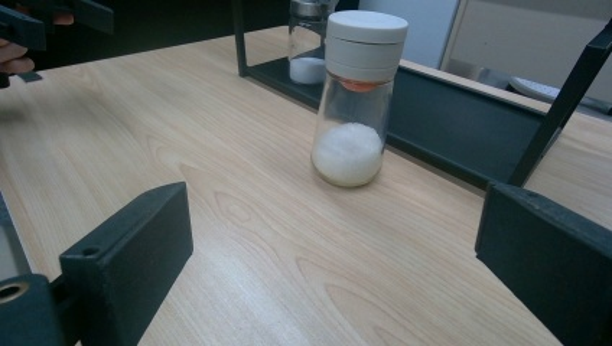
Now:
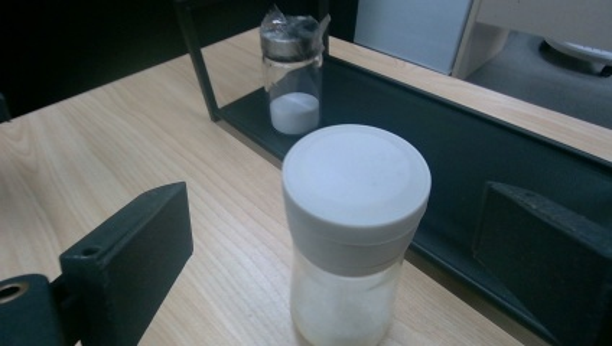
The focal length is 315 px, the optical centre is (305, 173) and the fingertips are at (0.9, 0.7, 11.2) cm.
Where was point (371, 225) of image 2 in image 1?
[379, 28]
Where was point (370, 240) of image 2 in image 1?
[378, 38]
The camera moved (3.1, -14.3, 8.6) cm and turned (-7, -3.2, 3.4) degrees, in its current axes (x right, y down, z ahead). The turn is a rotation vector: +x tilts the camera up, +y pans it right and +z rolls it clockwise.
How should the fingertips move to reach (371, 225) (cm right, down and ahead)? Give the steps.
In image 1: (379, 28)
Lens distortion: small
With the camera's turn undone = (379, 28) rotated by (7, 3.2, -3.4) degrees = (393, -29)
Disparity in y = -29 - 225 = -254 px
Pixels from centre = -29 - 173 = -202 px
Depth = (focal length · move down - pixels from centre · move ahead) / disparity = (315 · (-14.3) - (-202) · 8.6) / (-254) = (-4504.5 - (-1737.2)) / (-254) = -2767.3 / (-254) = 10.9 cm
Right of the camera = (x - centre x) · depth / focal length = (371 - 305) · 10.9 / 315 = 2.3 cm
Down from the camera = (y - centre y) · depth / focal length = (225 - 173) · 10.9 / 315 = 1.8 cm
From the fingertips = (right, down, depth) - fingertips = (2.3, 1.8, 10.9) - (0.9, 0.7, 11.2) = (1.4, 1.1, -0.3) cm
Is that point where the fingertips would close? yes
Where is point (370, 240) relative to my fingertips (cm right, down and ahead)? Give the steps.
In image 1: (378, 38)
Lens distortion: small
With the camera's turn undone = (378, 38) rotated by (7, 3.2, -3.4) degrees = (392, -18)
Disparity in y = -18 - 240 = -258 px
Pixels from centre = -18 - 173 = -191 px
Depth = (focal length · move down - pixels from centre · move ahead) / disparity = (315 · (-14.3) - (-191) · 8.6) / (-258) = (-4504.5 - (-1642.6)) / (-258) = -2861.9 / (-258) = 11.1 cm
Right of the camera = (x - centre x) · depth / focal length = (370 - 305) · 11.1 / 315 = 2.3 cm
Down from the camera = (y - centre y) · depth / focal length = (240 - 173) · 11.1 / 315 = 2.4 cm
From the fingertips = (right, down, depth) - fingertips = (2.3, 2.4, 11.1) - (0.9, 0.7, 11.2) = (1.4, 1.7, -0.1) cm
Is that point where the fingertips would close? maybe
